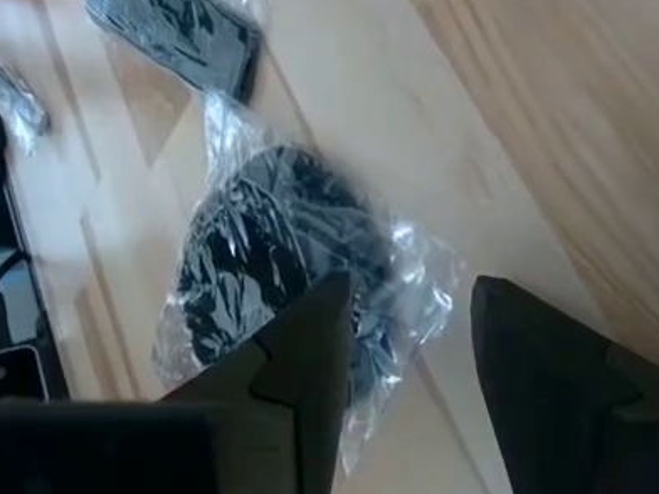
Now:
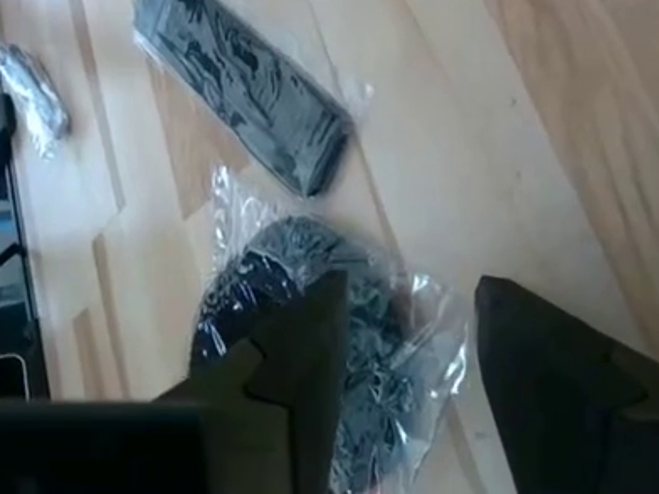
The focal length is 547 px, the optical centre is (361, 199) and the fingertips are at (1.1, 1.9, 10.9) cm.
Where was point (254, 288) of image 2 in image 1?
[244, 216]
